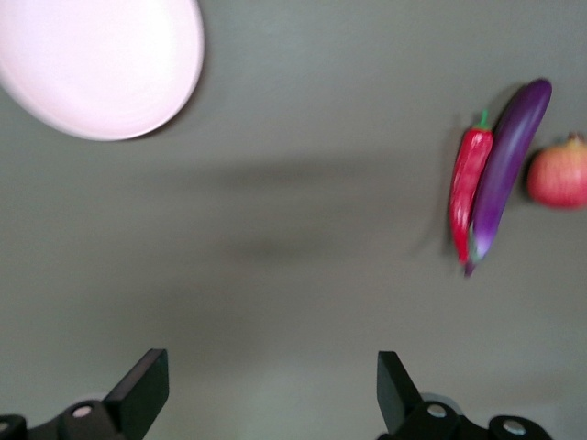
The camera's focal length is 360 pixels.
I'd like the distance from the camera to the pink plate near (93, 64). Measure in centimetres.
Approximately 35.6 cm.
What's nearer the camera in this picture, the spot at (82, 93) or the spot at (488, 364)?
The spot at (82, 93).
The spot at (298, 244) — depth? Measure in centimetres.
Approximately 44.9 cm.
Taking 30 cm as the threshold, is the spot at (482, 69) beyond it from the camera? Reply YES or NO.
YES.
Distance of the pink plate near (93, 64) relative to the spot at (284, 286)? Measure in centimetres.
Approximately 32.8 cm.
